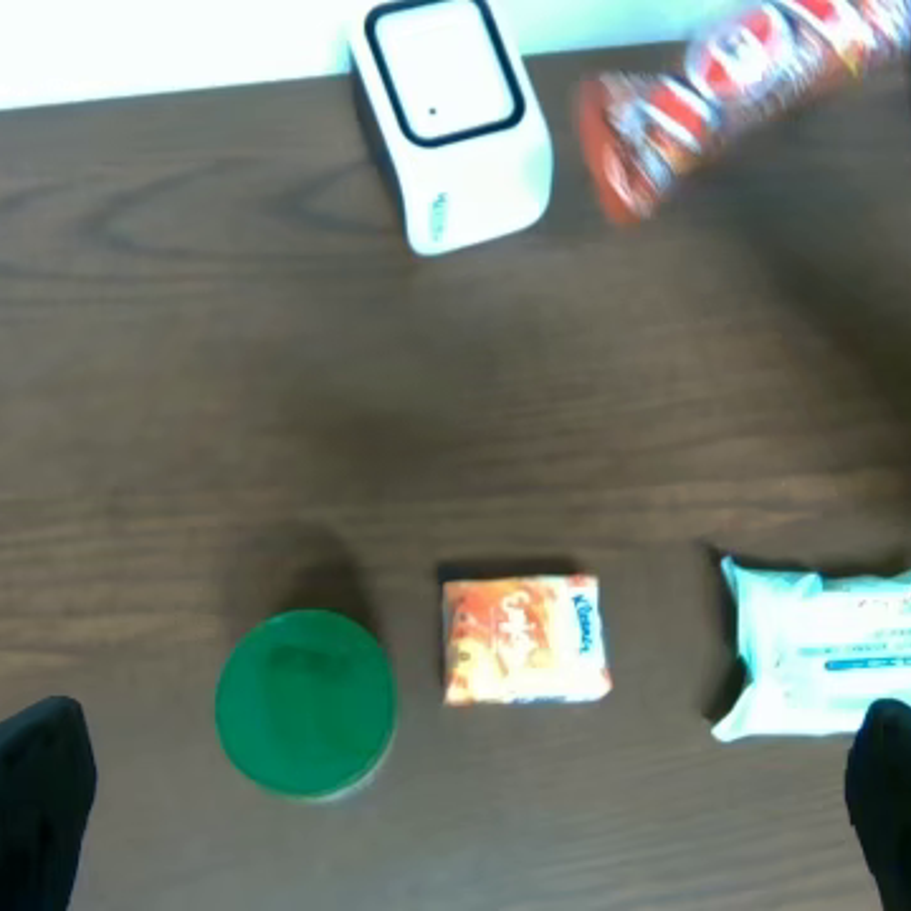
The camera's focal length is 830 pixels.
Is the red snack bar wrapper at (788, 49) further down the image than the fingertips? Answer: No.
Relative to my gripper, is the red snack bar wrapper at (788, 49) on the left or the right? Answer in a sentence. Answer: The side of the gripper that the red snack bar wrapper at (788, 49) is on is the right.
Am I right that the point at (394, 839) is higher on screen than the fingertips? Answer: No.
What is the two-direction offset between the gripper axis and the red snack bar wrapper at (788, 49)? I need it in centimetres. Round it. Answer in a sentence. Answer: It's 11 cm to the right and 7 cm up in the gripper's frame.
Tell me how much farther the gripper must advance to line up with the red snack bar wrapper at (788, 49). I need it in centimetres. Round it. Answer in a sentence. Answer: The approach depth from the fingertips to the red snack bar wrapper at (788, 49) is about 23 cm.
